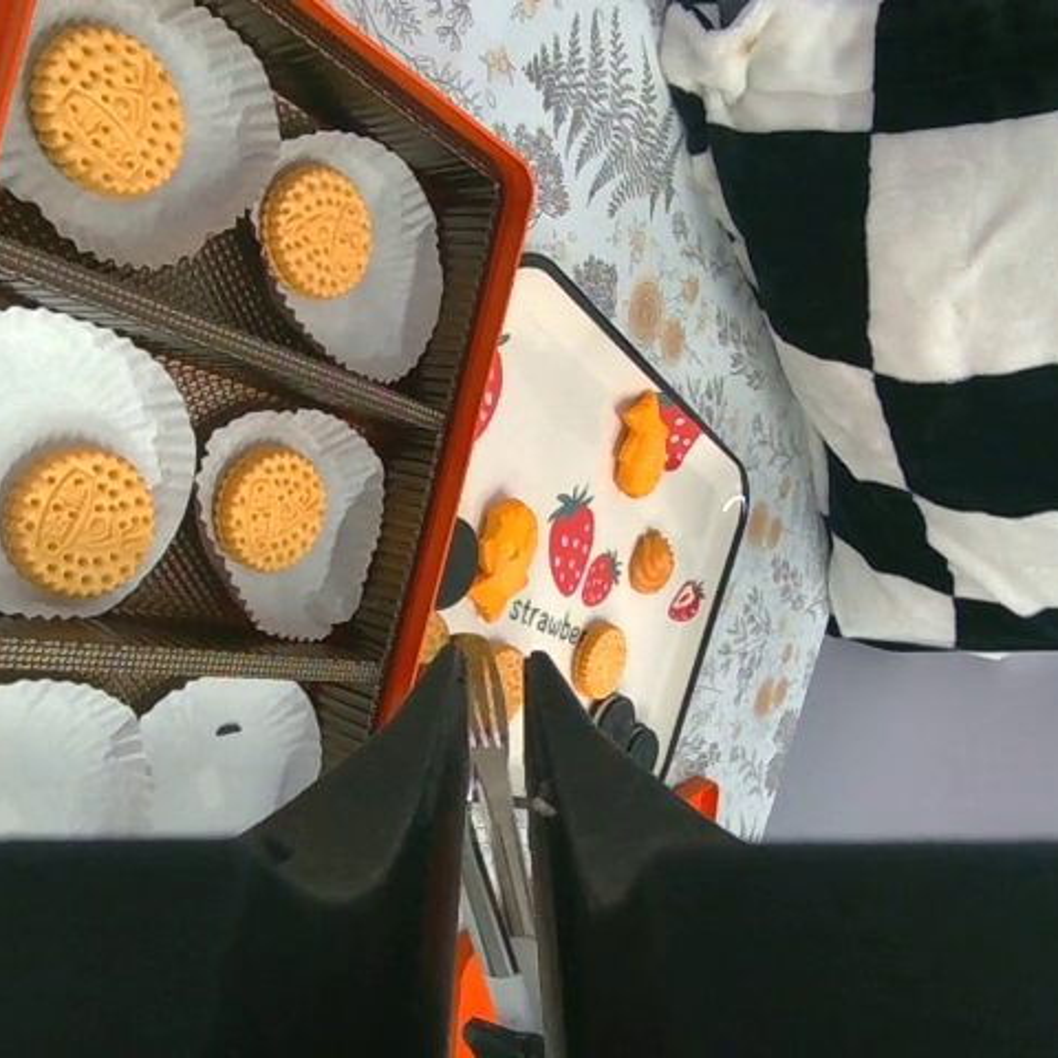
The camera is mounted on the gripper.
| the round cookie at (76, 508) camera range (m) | 0.30 |
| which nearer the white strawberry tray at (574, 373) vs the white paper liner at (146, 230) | white paper liner |
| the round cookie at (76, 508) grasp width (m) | 0.05 |
